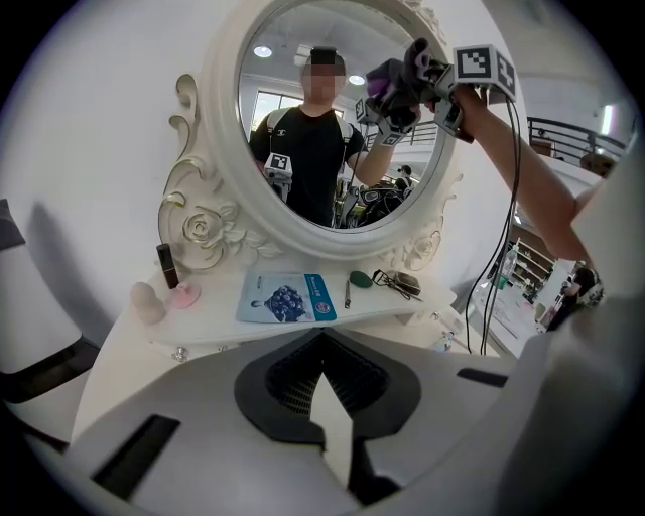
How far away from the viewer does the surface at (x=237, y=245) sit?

23.6 centimeters

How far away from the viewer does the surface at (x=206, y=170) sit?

16.4 centimeters

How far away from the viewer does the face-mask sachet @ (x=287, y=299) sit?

23.8 centimeters

